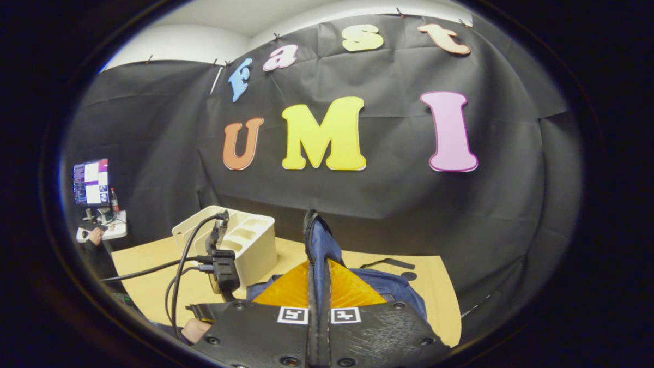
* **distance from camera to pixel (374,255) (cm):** 61.9
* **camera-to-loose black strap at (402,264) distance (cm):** 54.6
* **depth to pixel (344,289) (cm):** 9.1
